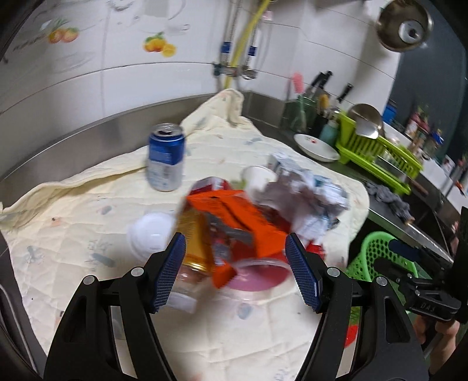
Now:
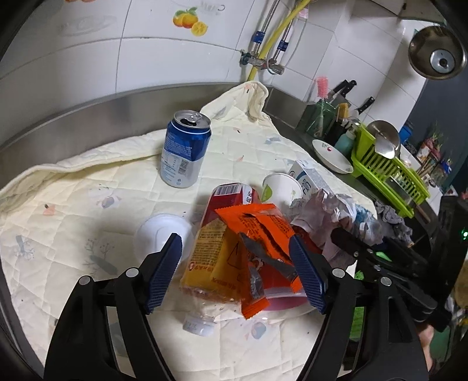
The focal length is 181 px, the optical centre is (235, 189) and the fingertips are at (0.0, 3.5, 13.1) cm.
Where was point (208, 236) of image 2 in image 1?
[185, 222]
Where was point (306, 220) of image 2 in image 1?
[274, 199]
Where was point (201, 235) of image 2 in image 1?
[180, 222]
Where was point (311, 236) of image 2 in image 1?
[281, 213]
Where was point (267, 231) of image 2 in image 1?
[228, 207]
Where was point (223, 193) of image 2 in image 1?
[198, 187]
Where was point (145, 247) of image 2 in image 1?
[138, 241]
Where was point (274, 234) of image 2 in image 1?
[235, 209]
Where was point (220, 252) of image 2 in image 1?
[193, 232]
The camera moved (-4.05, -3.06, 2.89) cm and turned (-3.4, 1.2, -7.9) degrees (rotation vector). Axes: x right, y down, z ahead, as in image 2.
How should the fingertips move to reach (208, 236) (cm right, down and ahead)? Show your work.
Match in image 1: (185, 222)
Lens distortion: small
Without the rotation = (185, 222) rotated by (3.4, -1.2, 7.9) degrees = (178, 204)
Disparity in y = 204 - 236 = -32 px
Pixels from centre = 204 - 189 = 15 px
Depth = (focal length * move down - pixels from centre * move ahead) / disparity = (181 * (-3.06) - 15 * 2.89) / (-32) = (-553.86 - 43.35) / (-32) = -597.21 / (-32) = 18.7 cm
Right of the camera: about -2.9 cm
Down from the camera: about 5.0 cm
From the fingertips = (right, down, depth) - fingertips = (-2.9, 5.0, 18.7) - (0.0, 3.5, 13.1) = (-2.9, 1.5, 5.6) cm
Between the fingers? no
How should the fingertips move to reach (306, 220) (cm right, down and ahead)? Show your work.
Match in image 1: (274, 199)
Lens distortion: too large to triangulate
Depth: about 19.7 cm
Right of the camera: about 8.2 cm
Down from the camera: about 3.6 cm
From the fingertips = (right, down, depth) - fingertips = (8.2, 3.6, 19.7) - (0.0, 3.5, 13.1) = (8.2, 0.1, 6.6) cm
Between the fingers? no
